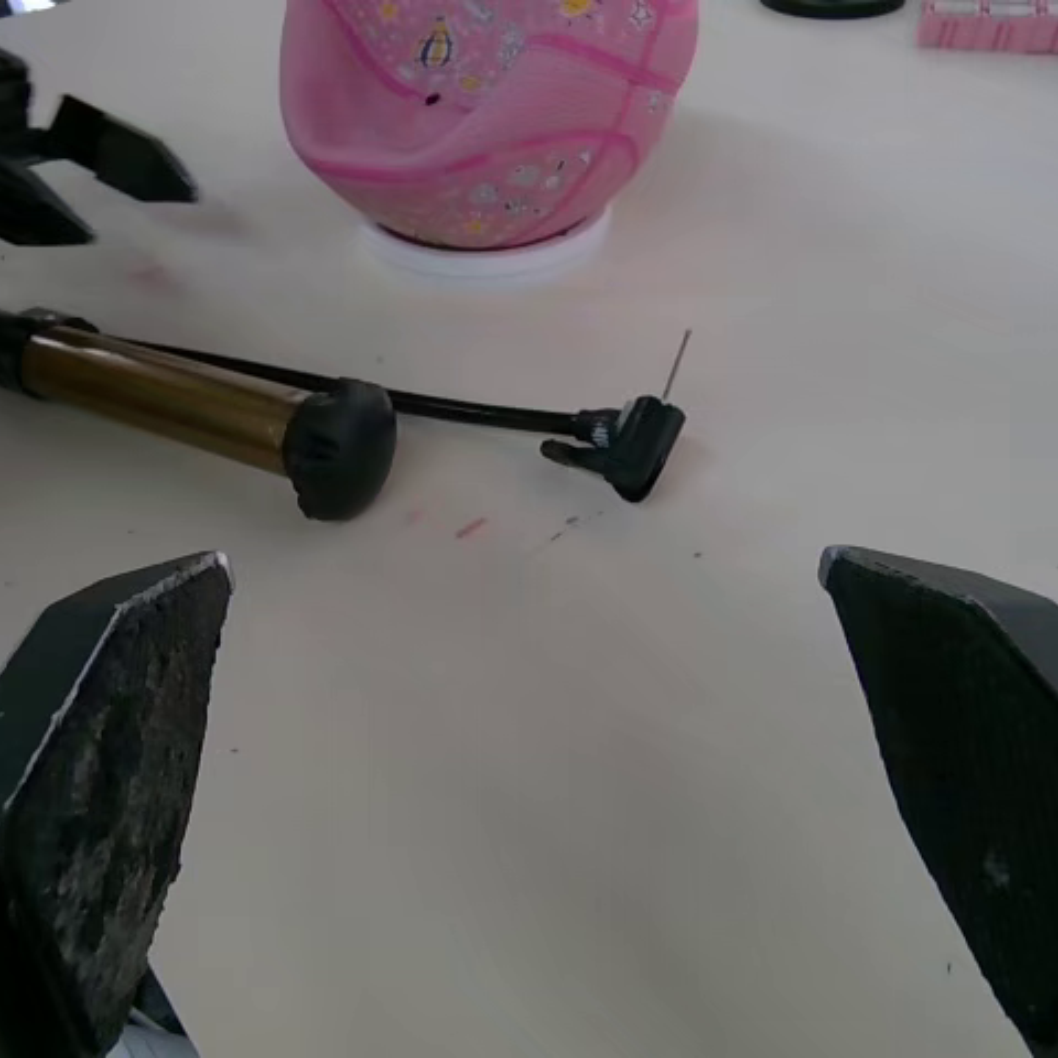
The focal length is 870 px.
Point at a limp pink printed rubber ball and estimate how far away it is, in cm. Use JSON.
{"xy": [477, 122], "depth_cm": 30.4}
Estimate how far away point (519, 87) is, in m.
0.298
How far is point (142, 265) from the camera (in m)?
0.416
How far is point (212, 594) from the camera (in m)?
0.095
